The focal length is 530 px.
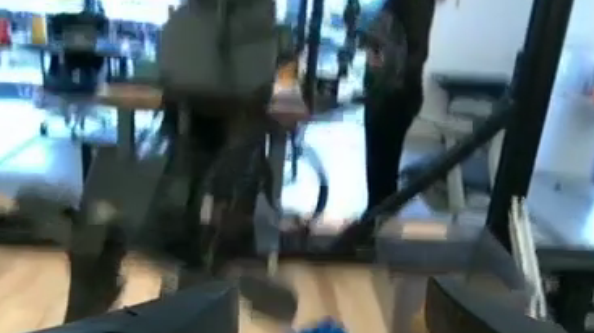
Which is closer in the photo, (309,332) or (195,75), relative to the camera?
(195,75)

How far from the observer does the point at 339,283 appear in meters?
0.657

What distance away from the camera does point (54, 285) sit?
581 mm

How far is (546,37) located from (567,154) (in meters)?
3.757

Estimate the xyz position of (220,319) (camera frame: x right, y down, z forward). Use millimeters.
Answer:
(-13, 26, 87)

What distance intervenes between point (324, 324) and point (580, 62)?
401.9 cm

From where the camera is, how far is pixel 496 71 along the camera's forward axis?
14.557 ft

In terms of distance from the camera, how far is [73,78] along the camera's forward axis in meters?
3.954

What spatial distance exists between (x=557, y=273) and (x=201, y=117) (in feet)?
2.062

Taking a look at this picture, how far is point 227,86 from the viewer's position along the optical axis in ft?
0.877

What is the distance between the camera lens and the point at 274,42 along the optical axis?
0.281 meters

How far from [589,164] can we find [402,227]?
3.892 m

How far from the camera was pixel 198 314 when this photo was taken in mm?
81

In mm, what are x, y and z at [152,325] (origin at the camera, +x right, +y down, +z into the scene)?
(-20, 22, 72)

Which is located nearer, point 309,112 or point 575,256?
point 575,256

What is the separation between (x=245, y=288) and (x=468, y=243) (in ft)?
1.583

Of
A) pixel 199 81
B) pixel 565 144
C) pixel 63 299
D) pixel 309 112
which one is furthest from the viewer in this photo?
pixel 565 144

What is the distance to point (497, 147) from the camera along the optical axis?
0.704 meters

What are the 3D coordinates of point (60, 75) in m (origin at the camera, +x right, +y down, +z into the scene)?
(-1.787, -0.686, 3.967)

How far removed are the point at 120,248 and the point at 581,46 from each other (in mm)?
4425

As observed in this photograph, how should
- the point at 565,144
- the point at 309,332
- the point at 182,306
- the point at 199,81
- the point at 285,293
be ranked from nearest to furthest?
the point at 182,306 → the point at 199,81 → the point at 285,293 → the point at 309,332 → the point at 565,144

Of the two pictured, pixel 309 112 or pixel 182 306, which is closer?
pixel 182 306

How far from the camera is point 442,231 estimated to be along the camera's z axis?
69.9 cm
